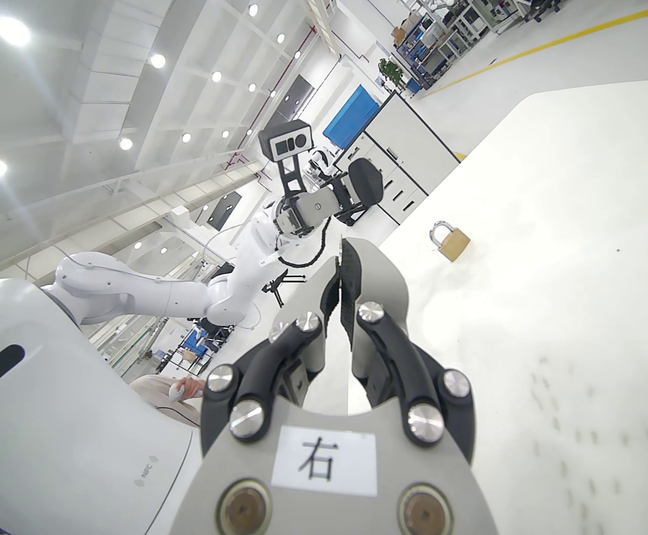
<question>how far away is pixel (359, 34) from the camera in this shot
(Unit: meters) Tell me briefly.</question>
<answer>Relative to the camera, pixel (359, 34) sits at a depth of 5.287 m.</answer>
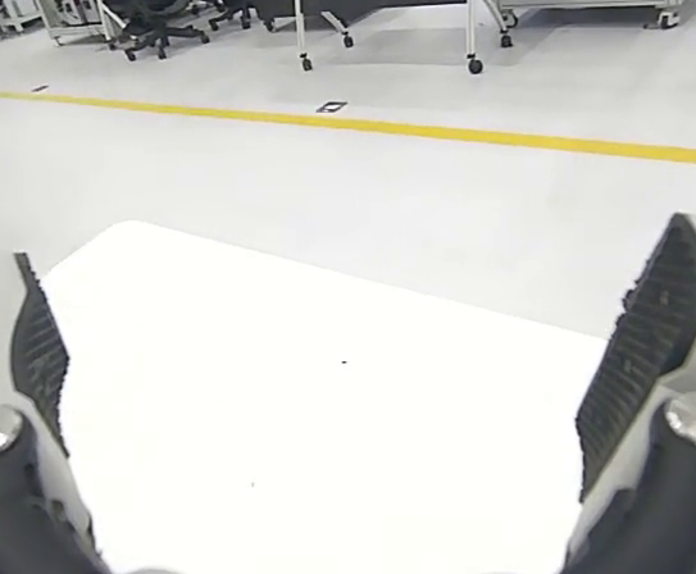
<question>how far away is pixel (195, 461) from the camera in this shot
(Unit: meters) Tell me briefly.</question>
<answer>Relative to the camera, pixel (195, 461) sits at a depth of 0.455 m.</answer>
